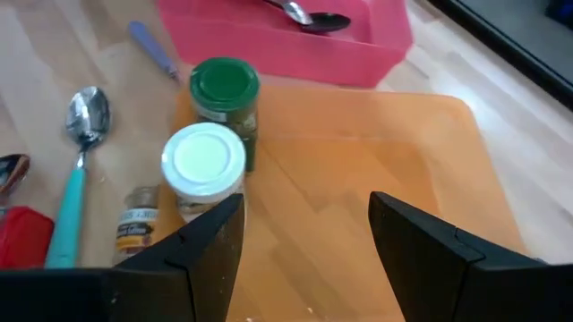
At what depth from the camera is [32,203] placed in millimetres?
236

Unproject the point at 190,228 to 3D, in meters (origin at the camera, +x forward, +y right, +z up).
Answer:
(0.076, -0.025, -0.018)

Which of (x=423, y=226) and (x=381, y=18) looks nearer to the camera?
(x=423, y=226)

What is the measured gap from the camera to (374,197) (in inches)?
4.01

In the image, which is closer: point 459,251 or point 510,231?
point 459,251

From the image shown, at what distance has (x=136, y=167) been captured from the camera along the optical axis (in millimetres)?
262

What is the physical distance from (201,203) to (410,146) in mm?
238

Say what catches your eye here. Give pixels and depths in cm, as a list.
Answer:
- white-lidded jar (204,166): 15.5 cm
- small bottle (134,231): 20.0 cm
- orange tray (376,178): 28.9 cm
- green-lidded jar (224,97): 17.8 cm

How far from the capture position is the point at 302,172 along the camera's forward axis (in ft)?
0.92

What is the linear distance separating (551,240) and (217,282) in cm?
35.0

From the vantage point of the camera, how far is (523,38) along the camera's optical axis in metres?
1.87

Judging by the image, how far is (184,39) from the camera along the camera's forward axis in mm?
294

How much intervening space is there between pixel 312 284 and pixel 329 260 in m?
0.03

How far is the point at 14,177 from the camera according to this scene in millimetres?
224

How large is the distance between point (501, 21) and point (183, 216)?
250.7cm

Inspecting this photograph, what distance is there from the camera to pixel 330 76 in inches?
12.88

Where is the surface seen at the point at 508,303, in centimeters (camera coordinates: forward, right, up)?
(4.9, 3.8, -2.5)

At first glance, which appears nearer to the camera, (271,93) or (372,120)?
(271,93)
